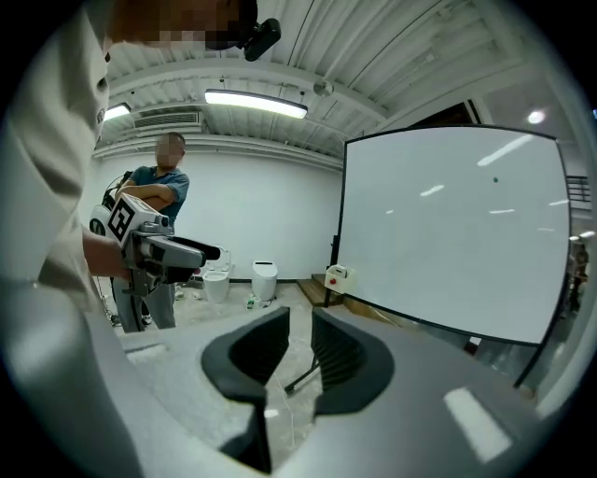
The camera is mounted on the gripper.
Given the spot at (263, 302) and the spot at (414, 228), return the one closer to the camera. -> The spot at (414, 228).
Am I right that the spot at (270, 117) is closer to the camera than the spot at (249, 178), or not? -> Yes.
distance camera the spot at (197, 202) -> About 2.16 meters.
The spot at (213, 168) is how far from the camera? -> About 2.19 meters.
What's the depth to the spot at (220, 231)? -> About 2.35 meters.
